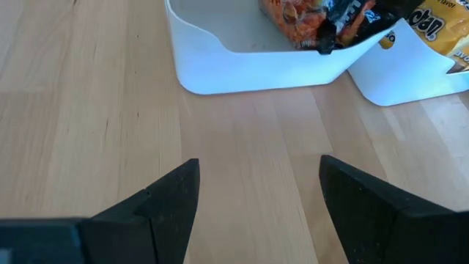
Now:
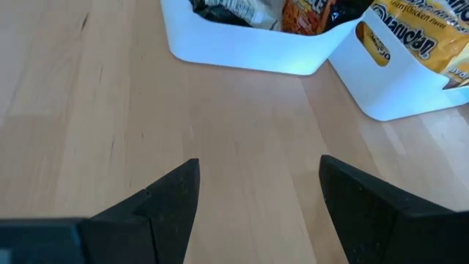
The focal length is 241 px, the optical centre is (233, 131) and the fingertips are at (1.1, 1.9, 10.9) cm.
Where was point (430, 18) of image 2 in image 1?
out of view
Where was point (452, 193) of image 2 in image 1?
[450, 181]
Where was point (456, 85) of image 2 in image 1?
[460, 69]
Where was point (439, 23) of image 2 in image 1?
[448, 3]
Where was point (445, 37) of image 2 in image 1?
[453, 17]
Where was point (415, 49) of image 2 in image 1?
[422, 30]
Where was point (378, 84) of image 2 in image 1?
[381, 71]
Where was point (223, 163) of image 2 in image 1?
[222, 157]
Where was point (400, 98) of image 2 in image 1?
[401, 84]
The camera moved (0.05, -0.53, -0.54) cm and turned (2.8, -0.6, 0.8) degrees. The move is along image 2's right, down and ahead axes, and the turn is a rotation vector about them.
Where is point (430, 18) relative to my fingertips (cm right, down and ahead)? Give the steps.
Same point in image 1: out of view, so can't triangulate
Estimated depth ~ 20.7 cm
Right of the camera ~ 17.2 cm
Down from the camera ~ -9.8 cm
Offset = (right, down, depth) - fingertips = (17.2, -9.8, 20.7) - (1.1, 1.9, 10.9) = (16.1, -11.7, 9.8) cm
Would closing now pinch that exact spot? no
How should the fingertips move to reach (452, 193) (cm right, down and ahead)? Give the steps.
Same point in image 1: (450, 181)
Lens distortion: small
With the camera's turn undone = (450, 181) rotated by (-2.8, 0.6, -0.8) degrees = (458, 191)
Disparity in x = 458 - 452 = 6 px, too small to triangulate
Estimated depth ~ 23.5 cm
Right of the camera ~ 21.7 cm
Down from the camera ~ 6.2 cm
Offset = (right, down, depth) - fingertips = (21.7, 6.2, 23.5) - (1.1, 1.9, 10.9) = (20.6, 4.3, 12.6) cm
Would closing now pinch that exact spot? no
